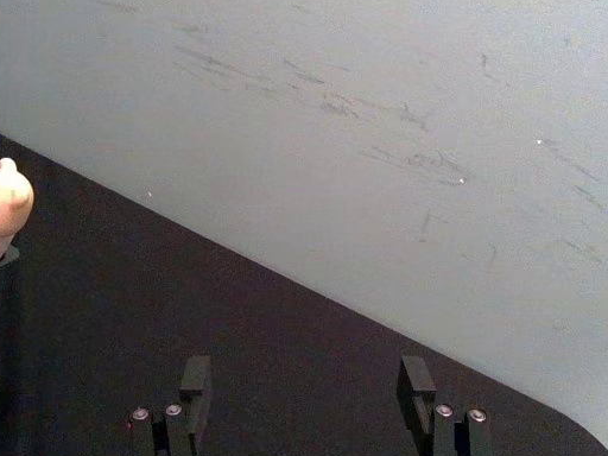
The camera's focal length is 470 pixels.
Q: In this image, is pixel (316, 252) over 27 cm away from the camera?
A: Yes.
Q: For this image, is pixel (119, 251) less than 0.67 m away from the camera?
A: Yes.
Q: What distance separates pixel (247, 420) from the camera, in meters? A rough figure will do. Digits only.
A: 0.29
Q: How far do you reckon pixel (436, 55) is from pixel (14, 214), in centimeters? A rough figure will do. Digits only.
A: 32
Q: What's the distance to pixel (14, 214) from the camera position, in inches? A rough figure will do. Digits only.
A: 6
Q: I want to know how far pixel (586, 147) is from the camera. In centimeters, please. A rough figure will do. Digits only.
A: 35
